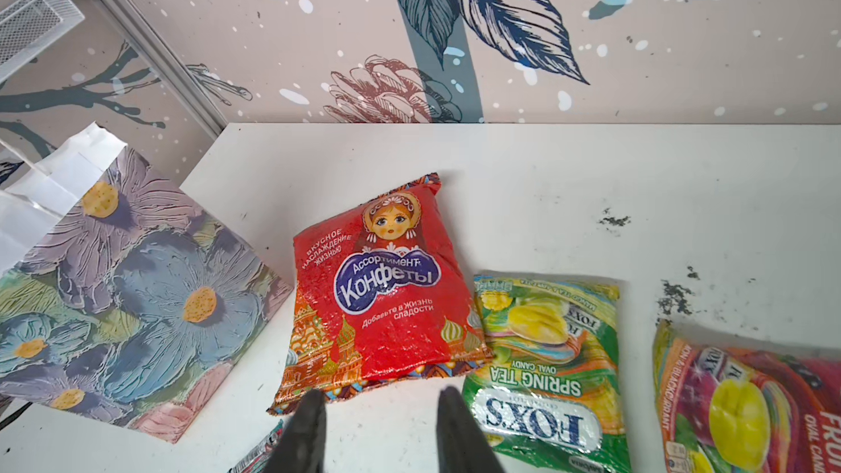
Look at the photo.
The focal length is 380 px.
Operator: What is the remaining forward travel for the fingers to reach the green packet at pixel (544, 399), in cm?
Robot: 14.8 cm.
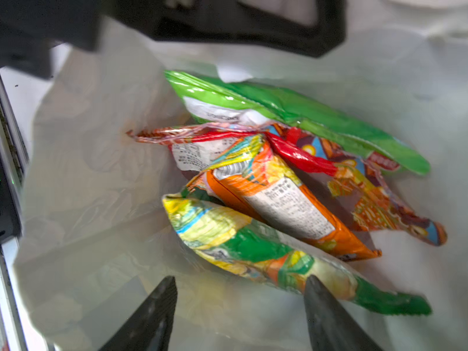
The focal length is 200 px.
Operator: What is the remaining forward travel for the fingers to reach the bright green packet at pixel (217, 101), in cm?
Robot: 6.7 cm.
